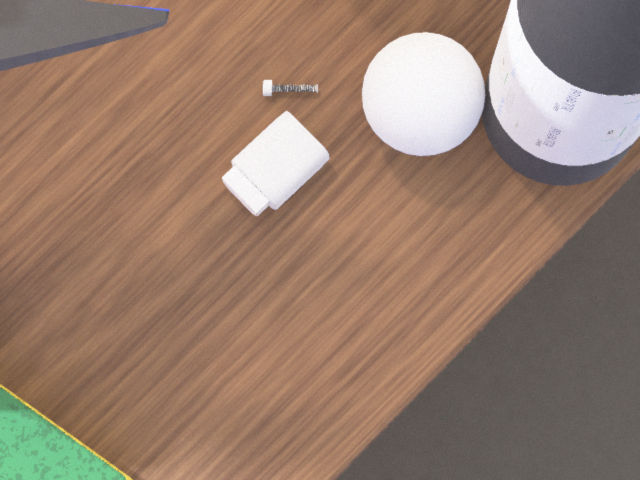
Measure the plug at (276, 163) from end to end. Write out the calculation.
Actual span ≈ 4.5 cm
Opposite edges: (239, 198), (309, 133)
Apparent span = √((309 - 239)² + (198 - 133)²) = 96 px
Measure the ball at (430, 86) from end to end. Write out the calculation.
Actual span ≈ 5.5 cm
Opposite edges: (380, 137), (466, 51)
Apparent span = √((466 - 380)² + (137 - 51)²) = 122 px
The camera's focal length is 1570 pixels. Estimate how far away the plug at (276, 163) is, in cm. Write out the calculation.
Distance from the camera = focal length × actual span / apparent span = 1570 × 4.5 / 96 = 73.6 cm
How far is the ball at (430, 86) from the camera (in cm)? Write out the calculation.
Distance from the camera = focal length × actual span / apparent span = 1570 × 5.5 / 122 = 70.8 cm
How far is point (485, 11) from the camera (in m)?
0.763
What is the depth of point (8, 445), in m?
0.694
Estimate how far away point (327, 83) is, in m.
0.757
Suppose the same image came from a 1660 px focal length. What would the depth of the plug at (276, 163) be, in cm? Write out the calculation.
Distance from the camera = focal length × actual span / apparent span = 1660 × 4.5 / 96 = 77.8 cm
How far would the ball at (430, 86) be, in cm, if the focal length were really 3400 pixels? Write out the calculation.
Distance from the camera = focal length × actual span / apparent span = 3400 × 5.5 / 122 = 153.3 cm
